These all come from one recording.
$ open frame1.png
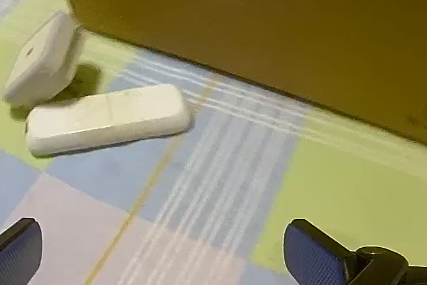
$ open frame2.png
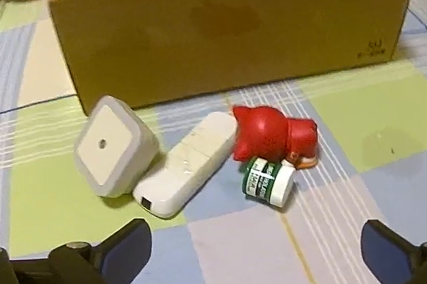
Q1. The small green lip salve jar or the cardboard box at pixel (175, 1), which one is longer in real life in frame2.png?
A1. cardboard box

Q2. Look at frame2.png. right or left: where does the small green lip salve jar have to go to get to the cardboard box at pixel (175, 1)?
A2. left

